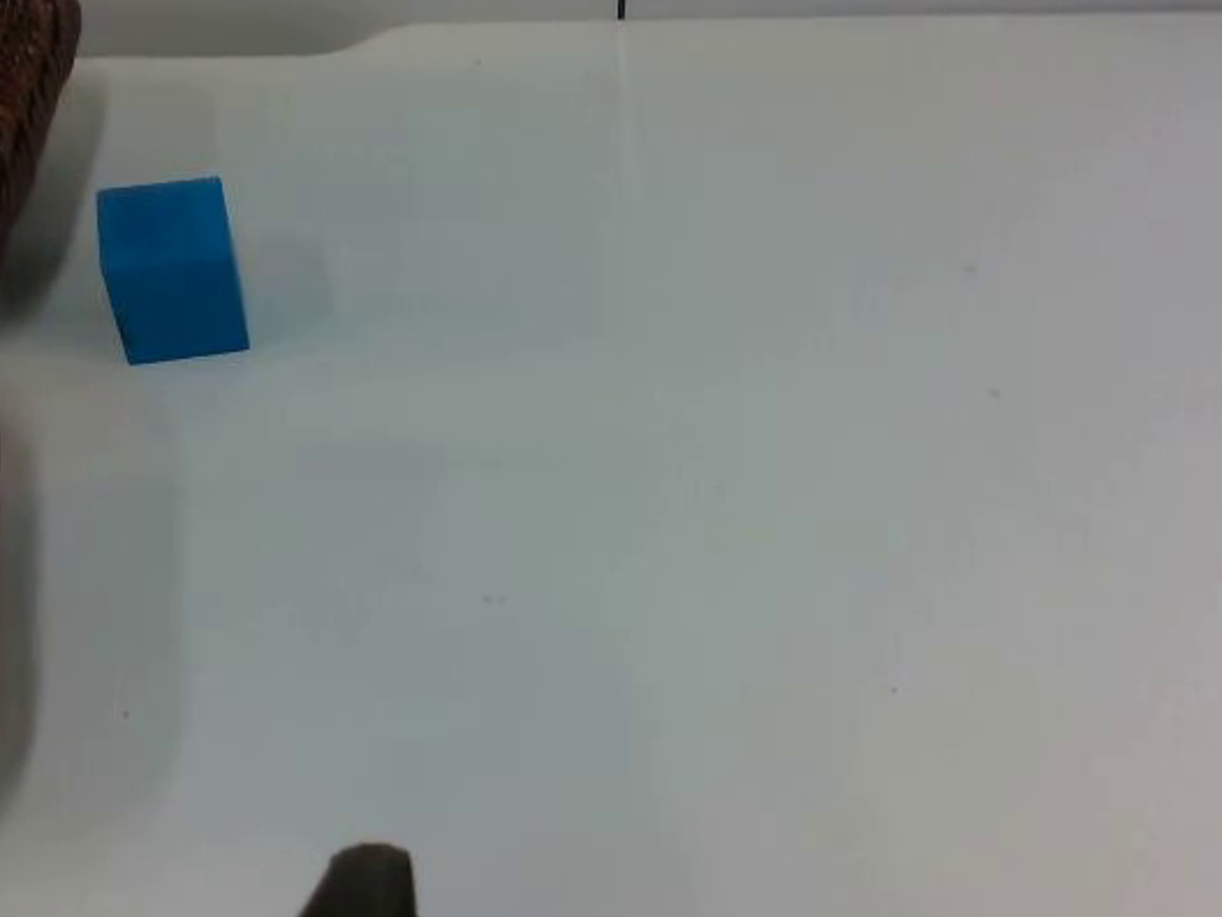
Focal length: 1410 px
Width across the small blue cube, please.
49mm.
